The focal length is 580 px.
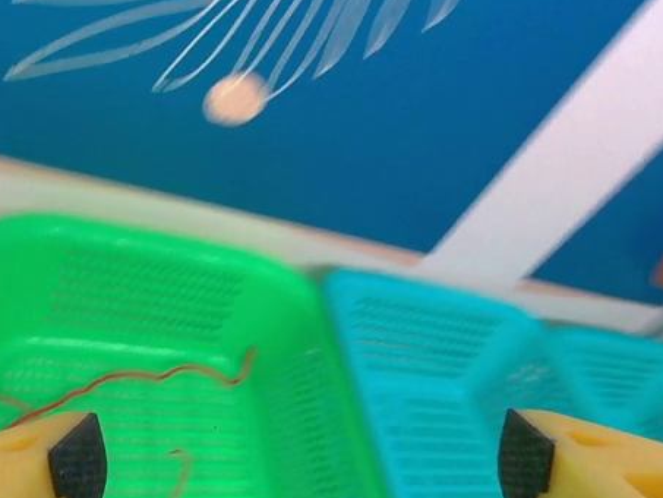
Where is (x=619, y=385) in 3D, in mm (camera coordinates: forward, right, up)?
(700, 337, -160)

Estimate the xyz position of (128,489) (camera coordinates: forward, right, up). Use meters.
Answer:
(0.366, -0.131, -0.155)

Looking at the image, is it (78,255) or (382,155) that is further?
(382,155)

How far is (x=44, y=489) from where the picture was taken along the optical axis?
0.07 meters

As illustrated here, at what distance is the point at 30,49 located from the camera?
0.976 ft

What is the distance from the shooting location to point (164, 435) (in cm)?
40.4

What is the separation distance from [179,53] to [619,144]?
1.178 ft

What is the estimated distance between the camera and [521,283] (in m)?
0.59

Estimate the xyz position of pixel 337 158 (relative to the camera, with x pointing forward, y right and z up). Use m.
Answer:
(0.411, 0.004, 0.064)

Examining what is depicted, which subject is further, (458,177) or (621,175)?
(621,175)

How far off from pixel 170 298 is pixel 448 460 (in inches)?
11.50

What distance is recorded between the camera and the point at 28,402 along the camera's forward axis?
369mm

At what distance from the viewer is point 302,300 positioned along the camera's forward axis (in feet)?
1.47

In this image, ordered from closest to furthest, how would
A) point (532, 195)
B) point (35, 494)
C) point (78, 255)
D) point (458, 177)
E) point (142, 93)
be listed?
1. point (35, 494)
2. point (142, 93)
3. point (78, 255)
4. point (458, 177)
5. point (532, 195)

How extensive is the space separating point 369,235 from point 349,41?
0.18 metres

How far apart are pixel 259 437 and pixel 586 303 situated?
1.343ft

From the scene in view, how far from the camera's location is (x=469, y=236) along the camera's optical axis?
515mm

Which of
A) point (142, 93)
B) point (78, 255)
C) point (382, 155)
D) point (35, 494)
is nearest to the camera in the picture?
point (35, 494)

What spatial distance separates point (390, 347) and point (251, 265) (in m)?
0.17

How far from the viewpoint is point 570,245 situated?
0.56 meters

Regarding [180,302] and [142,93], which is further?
[180,302]

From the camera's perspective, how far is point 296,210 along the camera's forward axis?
437mm

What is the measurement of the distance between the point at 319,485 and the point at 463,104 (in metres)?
0.28
